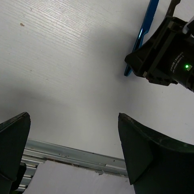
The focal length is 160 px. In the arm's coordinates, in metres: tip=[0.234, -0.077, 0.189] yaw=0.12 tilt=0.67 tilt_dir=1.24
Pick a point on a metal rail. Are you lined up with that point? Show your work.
Metal rail: at (74, 156)
Spot straight below the gripper: (48, 82)
Offset right in the image ≈ 0.054 m
Offset up in the image ≈ -0.192 m
Image right, in the arm's axes = (cos(yaw), sin(yaw)) = (cos(0.12), sin(0.12)) = (0.993, 0.120)
Image up, in the arm's axes = (-sin(yaw), cos(yaw)) = (-0.120, 0.993)
Move = offset right · image right + offset up · image up = 0.054 · (0.993, 0.120) + (-0.192) · (-0.120, 0.993) = (0.077, -0.184) m
Goal = tip + move = (0.234, -0.077) + (0.077, -0.184) = (0.311, -0.261) m
Length of the move = √(0.077² + (-0.184)²) = 0.199 m
Lined up (within 0.02 m)? 0.199 ≥ 0.02, so no
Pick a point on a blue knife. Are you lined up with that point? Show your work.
Blue knife: at (143, 34)
Spot straight below the gripper: (48, 82)
Offset right in the image ≈ 0.202 m
Offset up in the image ≈ 0.091 m
Image right, in the arm's axes = (cos(yaw), sin(yaw)) = (cos(0.12), sin(0.12)) = (0.993, 0.120)
Image up, in the arm's axes = (-sin(yaw), cos(yaw)) = (-0.120, 0.993)
Move = offset right · image right + offset up · image up = 0.202 · (0.993, 0.120) + 0.091 · (-0.120, 0.993) = (0.190, 0.115) m
Goal = tip + move = (0.234, -0.077) + (0.190, 0.115) = (0.424, 0.038) m
Length of the move = √(0.190² + 0.115²) = 0.222 m
Lined up (within 0.02 m)? 0.222 ≥ 0.02, so no
